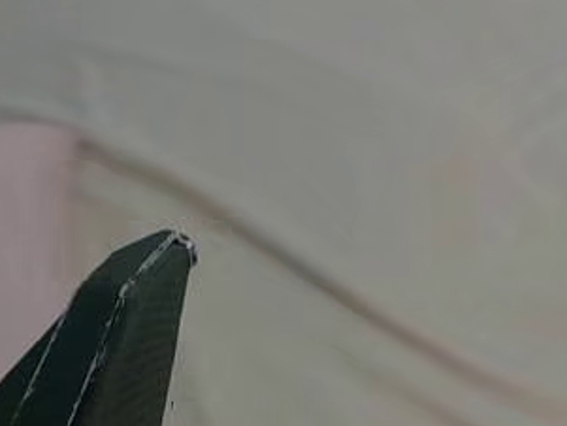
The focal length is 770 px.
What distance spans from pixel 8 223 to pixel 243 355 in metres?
0.159

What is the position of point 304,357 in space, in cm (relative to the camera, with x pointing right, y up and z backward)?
(1.3, -8.4, -46.6)

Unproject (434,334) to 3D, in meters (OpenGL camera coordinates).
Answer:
(0.090, -0.072, -0.465)

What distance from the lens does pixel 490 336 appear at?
1.507 ft

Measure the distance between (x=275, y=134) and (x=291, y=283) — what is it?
14.2cm

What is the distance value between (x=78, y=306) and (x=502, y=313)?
1.348 feet

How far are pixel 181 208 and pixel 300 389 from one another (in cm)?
16.5

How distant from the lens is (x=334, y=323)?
18.81 inches

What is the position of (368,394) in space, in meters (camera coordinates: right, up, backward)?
(0.049, -0.102, -0.445)

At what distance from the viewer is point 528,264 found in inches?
19.27

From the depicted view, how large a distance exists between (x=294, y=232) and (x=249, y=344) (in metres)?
0.086

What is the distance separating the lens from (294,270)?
50.6cm

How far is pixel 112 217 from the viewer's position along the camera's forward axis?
0.556 metres

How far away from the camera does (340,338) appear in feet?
1.543

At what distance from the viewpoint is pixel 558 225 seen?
1.666 ft

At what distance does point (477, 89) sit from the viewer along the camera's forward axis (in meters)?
0.611

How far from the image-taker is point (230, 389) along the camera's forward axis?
0.458 metres

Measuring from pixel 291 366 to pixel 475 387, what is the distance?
0.350 feet
